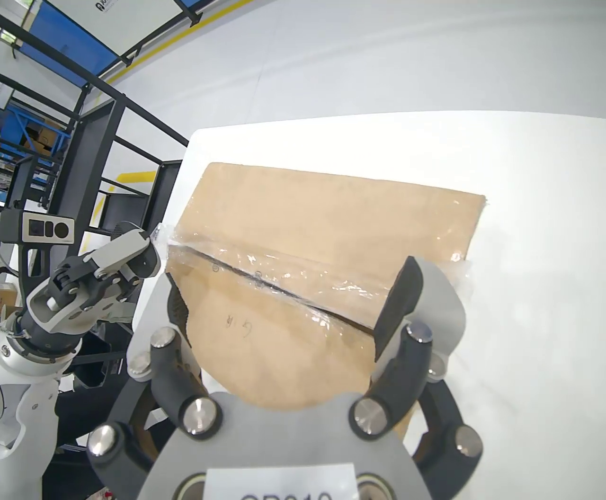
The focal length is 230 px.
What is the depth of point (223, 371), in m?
0.24
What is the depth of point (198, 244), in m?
0.28
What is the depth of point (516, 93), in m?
0.75
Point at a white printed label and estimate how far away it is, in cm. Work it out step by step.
Position in the image: (318, 481)
Edge pixels: (205, 481), (356, 481)
Size in the image = 356 - 205 = 151 px
Real size ≈ 3.5 cm
Depth = focal length · real size / size in the image = 230 · 3.5 / 151 = 5.3 cm
